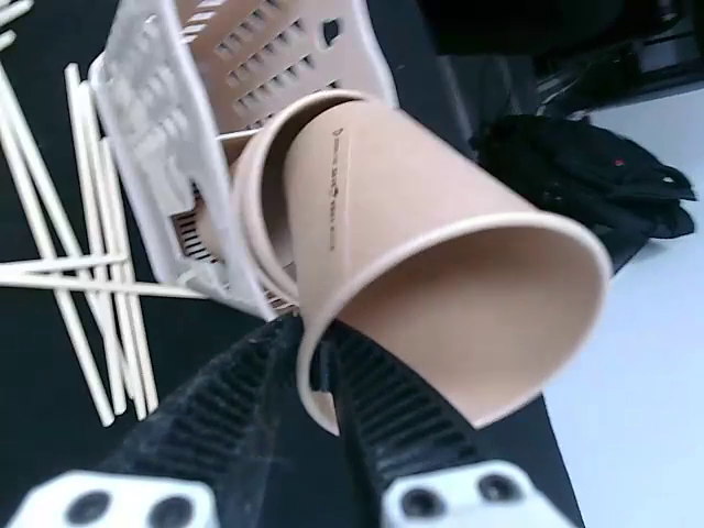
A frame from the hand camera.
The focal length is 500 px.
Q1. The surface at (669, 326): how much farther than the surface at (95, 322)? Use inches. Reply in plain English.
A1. The range offset of the surface at (669, 326) beyond the surface at (95, 322) is 15.9 inches.

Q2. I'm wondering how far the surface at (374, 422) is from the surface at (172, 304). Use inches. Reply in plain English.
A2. Straight-line distance, the surface at (172, 304) to the surface at (374, 422): 9.3 inches.

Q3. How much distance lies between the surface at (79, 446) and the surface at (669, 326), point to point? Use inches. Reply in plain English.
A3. Between the surface at (79, 446) and the surface at (669, 326), the distance is 28.2 inches.

